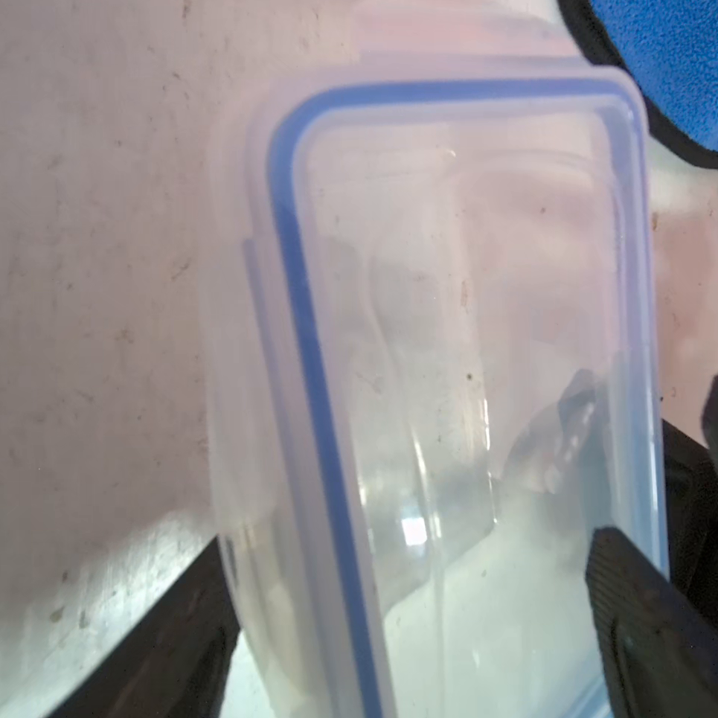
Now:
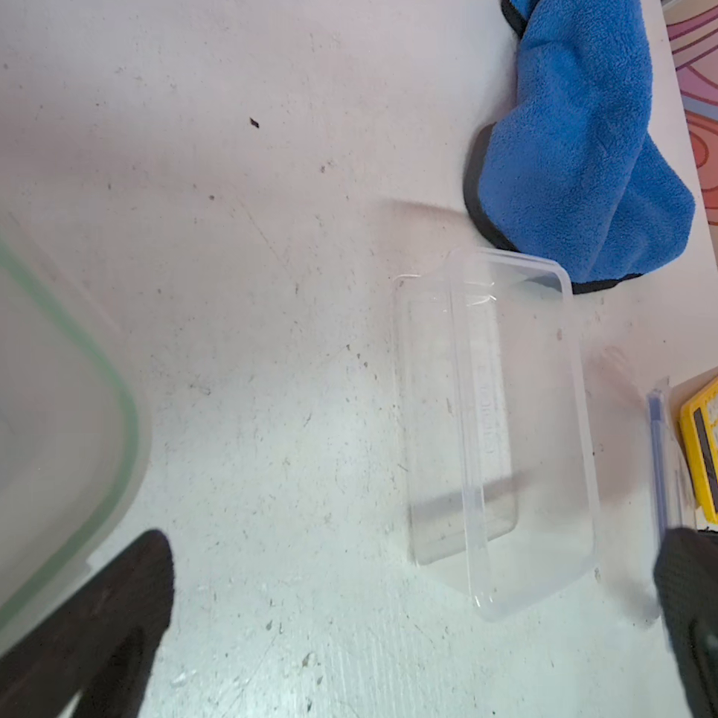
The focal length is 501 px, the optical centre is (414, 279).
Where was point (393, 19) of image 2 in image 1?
out of view
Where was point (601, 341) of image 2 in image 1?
[706, 245]
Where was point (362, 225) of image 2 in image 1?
out of view
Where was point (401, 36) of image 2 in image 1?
out of view
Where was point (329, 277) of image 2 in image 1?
[264, 7]
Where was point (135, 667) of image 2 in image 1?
on the gripper
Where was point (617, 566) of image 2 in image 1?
hidden
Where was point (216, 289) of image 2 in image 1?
out of view
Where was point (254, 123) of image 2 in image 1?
out of view
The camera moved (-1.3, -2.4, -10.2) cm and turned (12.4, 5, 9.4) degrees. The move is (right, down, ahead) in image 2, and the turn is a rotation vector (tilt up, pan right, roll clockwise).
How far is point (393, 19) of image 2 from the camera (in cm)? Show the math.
Match in image 1: out of view, so can't triangulate
Depth ≈ 27.9 cm
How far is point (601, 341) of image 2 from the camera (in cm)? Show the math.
Match in image 1: (706, 245)
Lens distortion: small
Corrected for the turn = (706, 245) rotated by (-12.4, -5, -9.4) degrees = (650, 311)
Shift in x = 650 − 601 = 49 px
Pixels from centre = 650 − 414 = 236 px
Depth = (focal length × move right − pixels from centre × move ahead) ÷ shift = (501 × (-1.3) − 236 × (-10.2)) ÷ 49 = (-651.3 − (-2407.2)) ÷ 49 = 1755.9 ÷ 49 = 35.8 cm
